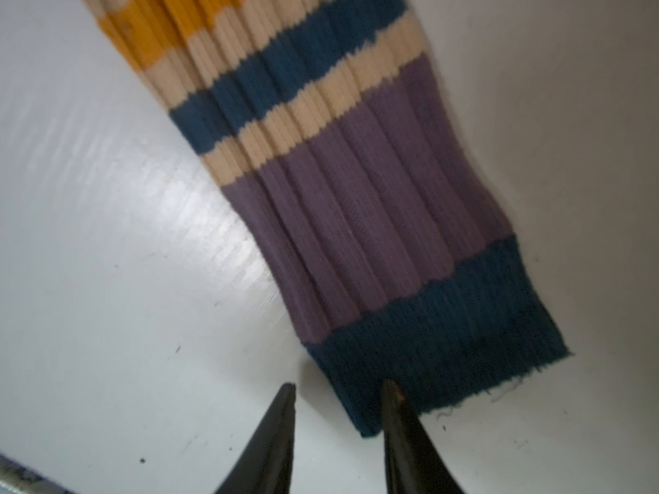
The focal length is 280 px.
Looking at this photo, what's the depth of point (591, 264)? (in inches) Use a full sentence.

Point (591, 264) lies at roughly 3.7 in from the camera.

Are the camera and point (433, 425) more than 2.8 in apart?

Yes

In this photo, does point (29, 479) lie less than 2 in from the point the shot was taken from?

No

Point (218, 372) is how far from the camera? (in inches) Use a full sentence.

The scene depth at point (218, 372) is 4.1 in.

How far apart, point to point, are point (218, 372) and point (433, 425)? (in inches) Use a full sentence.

A string stretched from point (218, 372) to point (433, 425) would measure 3.4 in.

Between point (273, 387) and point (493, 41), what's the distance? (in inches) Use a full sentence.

The distance of point (273, 387) from point (493, 41) is about 5.0 in.

